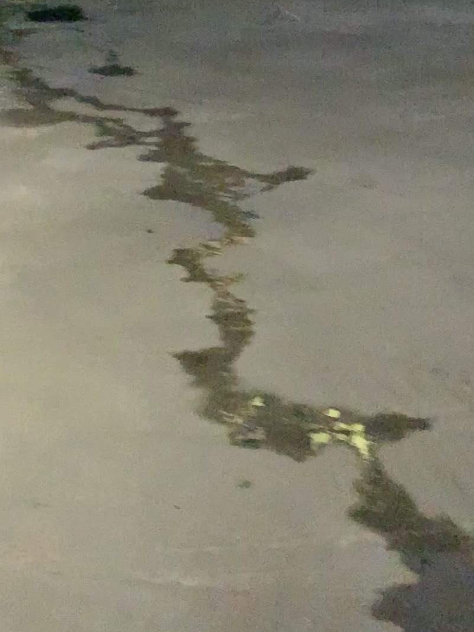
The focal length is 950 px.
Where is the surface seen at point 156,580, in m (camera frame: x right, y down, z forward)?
(-0.18, 0.59, 2.17)

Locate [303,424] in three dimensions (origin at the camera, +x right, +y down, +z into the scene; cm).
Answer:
(19, 31, 277)

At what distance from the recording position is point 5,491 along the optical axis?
98.1 inches

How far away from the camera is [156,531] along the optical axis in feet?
7.65

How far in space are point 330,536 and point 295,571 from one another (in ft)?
0.52

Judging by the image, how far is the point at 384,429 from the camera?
2.74 meters

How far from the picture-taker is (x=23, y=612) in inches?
81.9

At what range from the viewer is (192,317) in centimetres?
346

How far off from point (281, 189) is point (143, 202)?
0.74 meters

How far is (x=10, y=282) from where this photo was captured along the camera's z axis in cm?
380

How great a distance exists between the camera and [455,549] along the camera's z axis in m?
2.24

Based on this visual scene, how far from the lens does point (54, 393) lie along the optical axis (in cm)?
296

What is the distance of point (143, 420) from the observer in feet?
9.23

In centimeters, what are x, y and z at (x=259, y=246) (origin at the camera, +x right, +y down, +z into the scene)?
(10, -30, 411)
